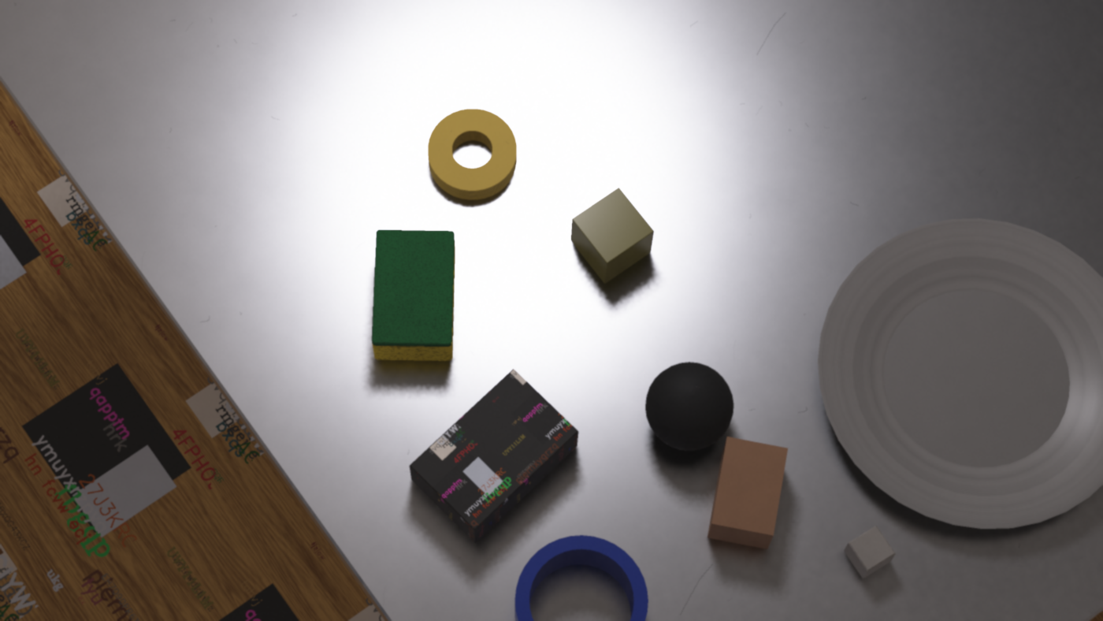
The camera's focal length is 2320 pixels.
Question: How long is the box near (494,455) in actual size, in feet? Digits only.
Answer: 0.4

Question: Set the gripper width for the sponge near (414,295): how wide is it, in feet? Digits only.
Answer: 0.2

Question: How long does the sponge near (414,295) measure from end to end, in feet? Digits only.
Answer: 0.3

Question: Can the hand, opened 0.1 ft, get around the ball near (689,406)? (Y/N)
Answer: N.

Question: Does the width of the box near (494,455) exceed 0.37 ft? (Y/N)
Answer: N.

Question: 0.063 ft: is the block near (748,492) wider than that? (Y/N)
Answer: Y.

